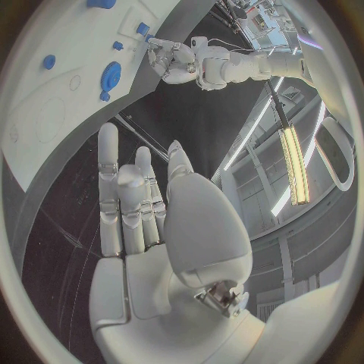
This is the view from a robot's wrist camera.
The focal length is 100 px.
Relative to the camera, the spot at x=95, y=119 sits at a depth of 0.20 m.
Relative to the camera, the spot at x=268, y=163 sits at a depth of 2.15 m.
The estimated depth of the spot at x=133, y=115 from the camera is 0.92 m.
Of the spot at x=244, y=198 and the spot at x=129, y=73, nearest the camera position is the spot at x=129, y=73.
